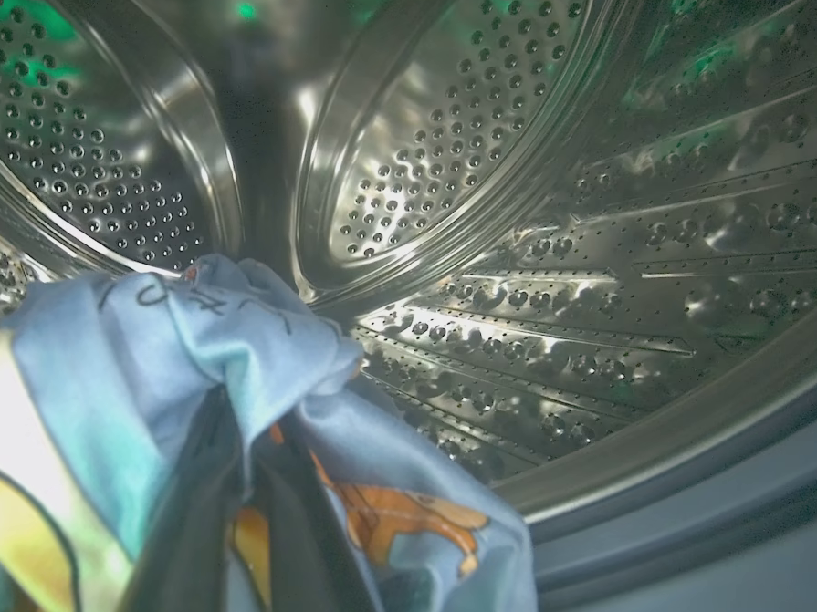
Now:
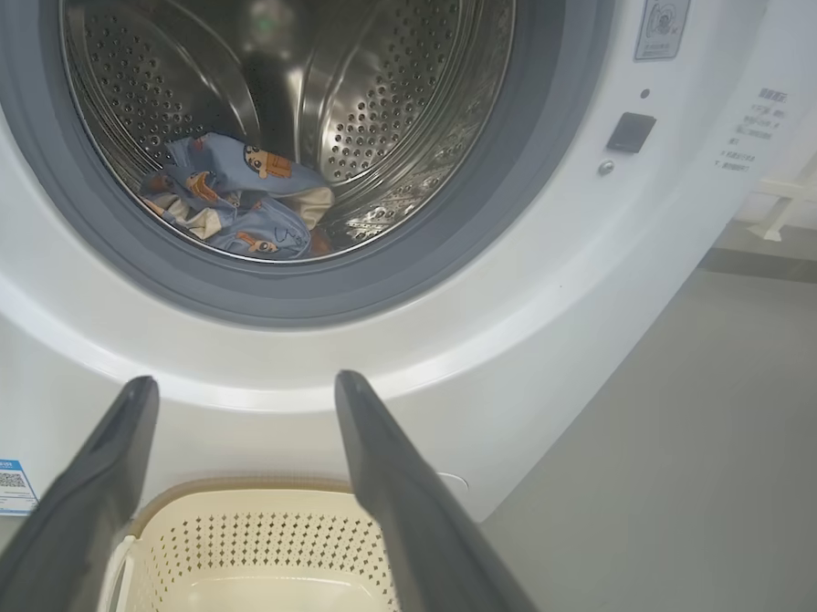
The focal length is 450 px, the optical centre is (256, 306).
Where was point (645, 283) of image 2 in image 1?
out of view
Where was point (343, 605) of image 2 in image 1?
out of view
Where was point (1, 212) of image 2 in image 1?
out of view
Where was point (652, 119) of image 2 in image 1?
out of view
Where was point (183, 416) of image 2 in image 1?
out of view
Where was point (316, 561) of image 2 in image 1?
out of view
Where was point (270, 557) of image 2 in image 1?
out of view
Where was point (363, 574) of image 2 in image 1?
out of view
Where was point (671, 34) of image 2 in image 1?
out of view
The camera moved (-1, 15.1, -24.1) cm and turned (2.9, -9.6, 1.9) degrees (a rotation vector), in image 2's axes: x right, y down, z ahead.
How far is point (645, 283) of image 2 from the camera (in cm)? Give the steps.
Same point in image 1: out of view, so can't triangulate
Estimated depth ≈ 29.8 cm
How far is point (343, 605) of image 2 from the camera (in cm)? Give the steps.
Same point in image 1: out of view, so can't triangulate
Estimated depth ≈ 45.3 cm
